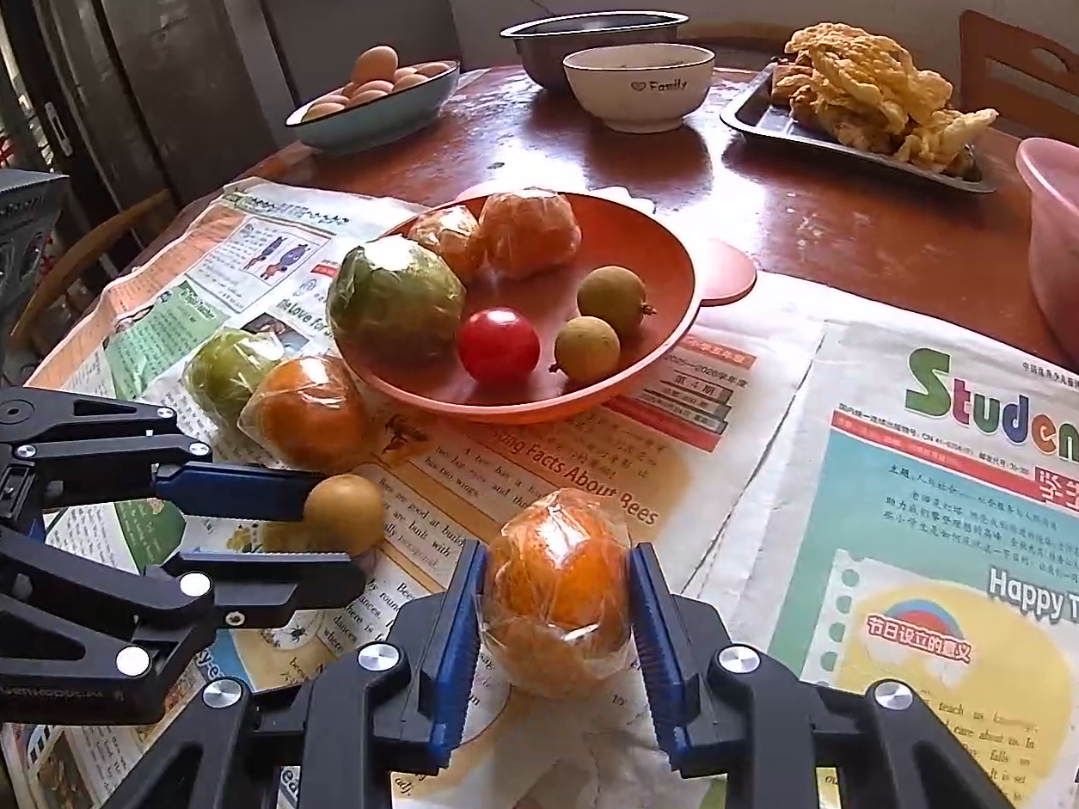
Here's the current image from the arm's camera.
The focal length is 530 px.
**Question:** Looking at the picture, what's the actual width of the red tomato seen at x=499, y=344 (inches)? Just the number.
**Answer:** 1.1

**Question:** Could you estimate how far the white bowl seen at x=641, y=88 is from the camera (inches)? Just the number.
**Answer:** 11.7

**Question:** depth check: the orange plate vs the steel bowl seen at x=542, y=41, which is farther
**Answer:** steel bowl

